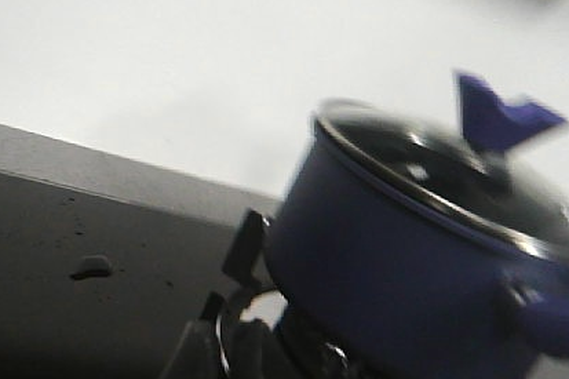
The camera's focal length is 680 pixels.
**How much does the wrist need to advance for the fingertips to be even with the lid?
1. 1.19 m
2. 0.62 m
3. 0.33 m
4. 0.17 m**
4.

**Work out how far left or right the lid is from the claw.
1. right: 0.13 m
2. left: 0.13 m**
1.

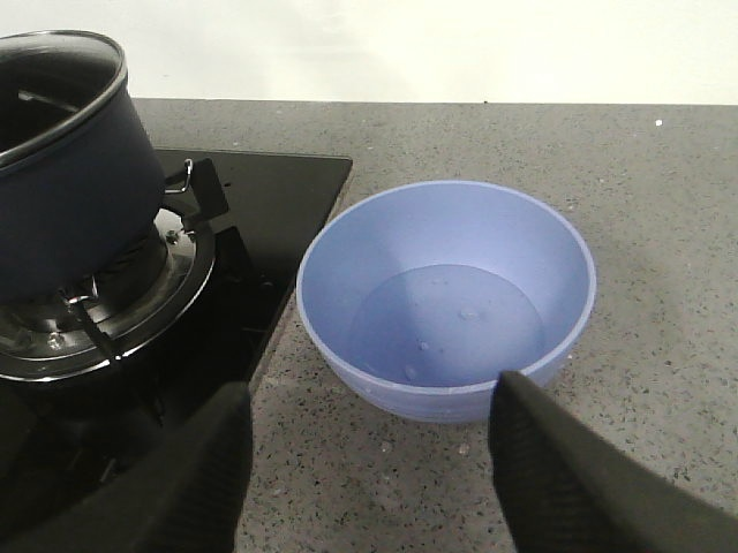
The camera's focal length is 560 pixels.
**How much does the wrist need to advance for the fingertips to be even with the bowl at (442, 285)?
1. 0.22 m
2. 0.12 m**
1.

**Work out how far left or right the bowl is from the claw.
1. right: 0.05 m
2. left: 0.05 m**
1.

